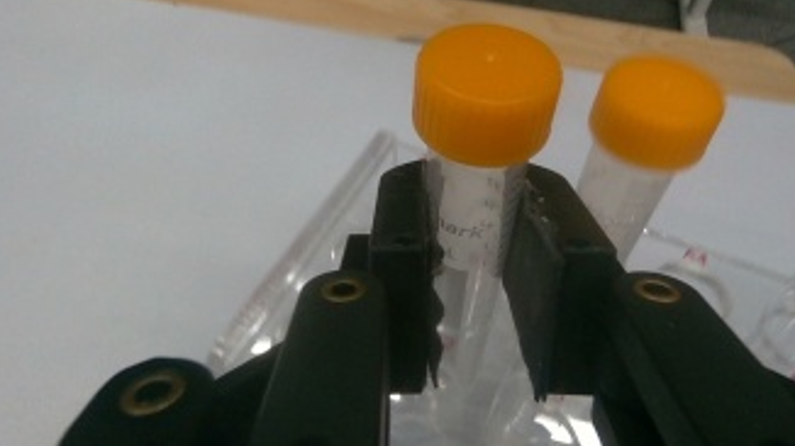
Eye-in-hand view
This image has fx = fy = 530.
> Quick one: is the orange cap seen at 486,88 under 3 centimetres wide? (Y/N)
Y
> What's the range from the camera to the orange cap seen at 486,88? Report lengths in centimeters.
6.0 centimetres
